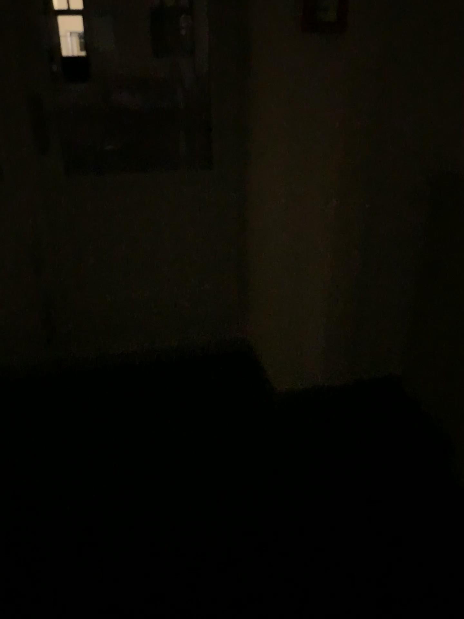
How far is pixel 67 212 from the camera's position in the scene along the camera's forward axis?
219 cm

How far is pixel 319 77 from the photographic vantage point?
5.67 ft

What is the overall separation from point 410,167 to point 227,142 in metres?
0.78

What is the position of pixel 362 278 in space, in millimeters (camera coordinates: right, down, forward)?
(534, -100, 2121)

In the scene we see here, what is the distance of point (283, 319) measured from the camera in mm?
2170

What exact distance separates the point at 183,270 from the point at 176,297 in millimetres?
140

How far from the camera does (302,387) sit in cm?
229

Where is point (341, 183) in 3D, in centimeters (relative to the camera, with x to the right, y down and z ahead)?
(39, -42, 185)

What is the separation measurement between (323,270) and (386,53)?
78cm

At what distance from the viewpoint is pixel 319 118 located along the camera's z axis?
179 cm

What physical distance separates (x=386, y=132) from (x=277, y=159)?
1.30 ft

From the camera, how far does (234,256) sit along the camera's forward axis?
248 centimetres

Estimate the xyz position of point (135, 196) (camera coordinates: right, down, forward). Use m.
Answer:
(-0.41, -0.46, 2.24)

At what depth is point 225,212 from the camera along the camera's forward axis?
238cm

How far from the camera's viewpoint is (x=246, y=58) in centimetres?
208

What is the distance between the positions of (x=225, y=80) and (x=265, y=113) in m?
0.39

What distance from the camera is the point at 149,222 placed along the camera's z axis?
2305 mm
